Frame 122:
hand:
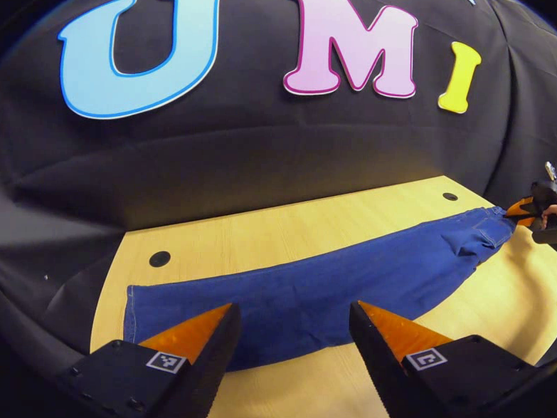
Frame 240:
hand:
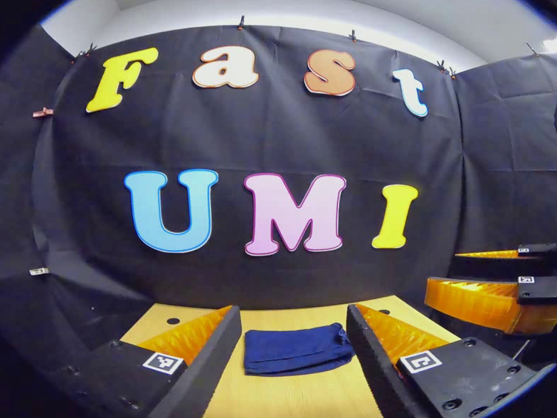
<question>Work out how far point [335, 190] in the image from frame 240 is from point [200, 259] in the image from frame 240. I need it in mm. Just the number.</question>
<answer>477</answer>
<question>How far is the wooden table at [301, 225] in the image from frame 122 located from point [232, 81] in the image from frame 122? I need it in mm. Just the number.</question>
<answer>368</answer>
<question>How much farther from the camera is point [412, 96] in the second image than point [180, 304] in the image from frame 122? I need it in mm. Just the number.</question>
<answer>301</answer>
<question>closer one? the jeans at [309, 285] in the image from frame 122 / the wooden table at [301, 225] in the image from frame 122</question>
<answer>jeans</answer>
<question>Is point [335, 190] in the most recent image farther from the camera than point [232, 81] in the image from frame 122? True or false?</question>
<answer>True.</answer>
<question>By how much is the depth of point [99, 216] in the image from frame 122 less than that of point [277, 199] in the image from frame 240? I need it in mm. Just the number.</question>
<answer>229</answer>
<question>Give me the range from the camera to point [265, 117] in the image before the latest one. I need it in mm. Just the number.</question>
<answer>377</answer>
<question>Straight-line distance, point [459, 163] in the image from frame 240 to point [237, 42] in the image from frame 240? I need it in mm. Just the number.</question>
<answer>962</answer>
